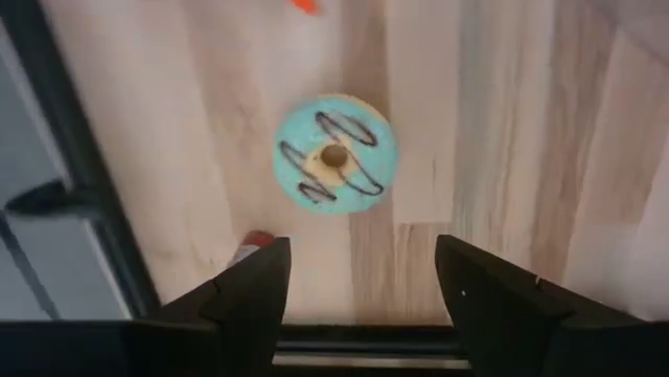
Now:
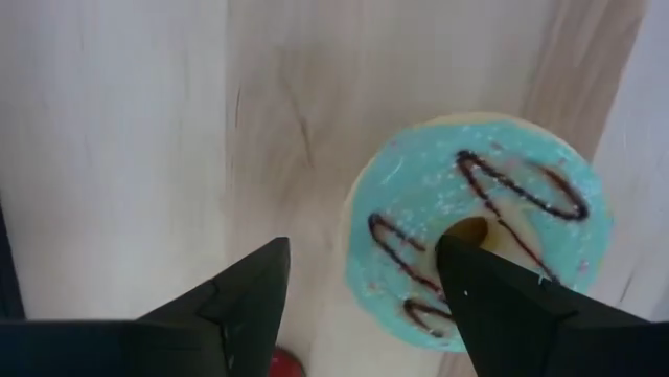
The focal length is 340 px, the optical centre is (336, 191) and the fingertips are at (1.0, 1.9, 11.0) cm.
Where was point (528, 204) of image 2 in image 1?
[350, 138]
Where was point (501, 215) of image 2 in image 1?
[342, 143]
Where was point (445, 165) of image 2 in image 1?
[311, 119]
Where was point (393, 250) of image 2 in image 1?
[291, 158]
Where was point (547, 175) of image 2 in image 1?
[355, 123]
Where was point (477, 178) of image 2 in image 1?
[325, 124]
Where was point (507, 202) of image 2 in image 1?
[343, 137]
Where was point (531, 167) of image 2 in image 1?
[347, 119]
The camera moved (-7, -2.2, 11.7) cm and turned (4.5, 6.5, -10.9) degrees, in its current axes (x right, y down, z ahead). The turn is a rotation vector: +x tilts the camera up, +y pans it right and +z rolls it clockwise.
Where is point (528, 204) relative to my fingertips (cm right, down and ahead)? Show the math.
Same point in image 1: (350, 138)
Lens distortion: small
Corrected for the turn = (350, 138) rotated by (-4.5, -6.5, 10.9) degrees = (319, 165)
Shift in x = 319 - 528 = -209 px
Pixels from centre = 319 - 336 = -17 px
Depth = (focal length · move right - pixels from centre · move ahead) / shift = (340 · (-7) - (-17) · 11.7) / (-209) = (-2380 - (-198.9)) / (-209) = -2181.1 / (-209) = 10.4 cm
Right of the camera = (x - centre x) · depth / focal length = (528 - 336) · 10.4 / 340 = 5.9 cm
Down from the camera = (y - centre y) · depth / focal length = (204 - 191) · 10.4 / 340 = 0.4 cm
Offset = (right, down, depth) - fingertips = (5.9, 0.4, 10.4) - (1.0, 1.9, 11.0) = (4.9, -1.5, -0.6) cm
Between the fingers? maybe
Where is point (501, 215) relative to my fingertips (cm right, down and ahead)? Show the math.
Same point in image 1: (342, 143)
Lens distortion: small
Corrected for the turn = (342, 143) rotated by (-4.5, -6.5, 10.9) degrees = (310, 168)
Shift in x = 310 - 501 = -191 px
Pixels from centre = 310 - 336 = -26 px
Depth = (focal length · move right - pixels from centre · move ahead) / shift = (340 · (-7) - (-26) · 11.7) / (-191) = (-2380 - (-304.2)) / (-191) = -2075.8 / (-191) = 10.9 cm
Right of the camera = (x - centre x) · depth / focal length = (501 - 336) · 10.9 / 340 = 5.3 cm
Down from the camera = (y - centre y) · depth / focal length = (215 - 191) · 10.9 / 340 = 0.8 cm
Offset = (right, down, depth) - fingertips = (5.3, 0.8, 10.9) - (1.0, 1.9, 11.0) = (4.3, -1.1, -0.1) cm
Between the fingers? maybe
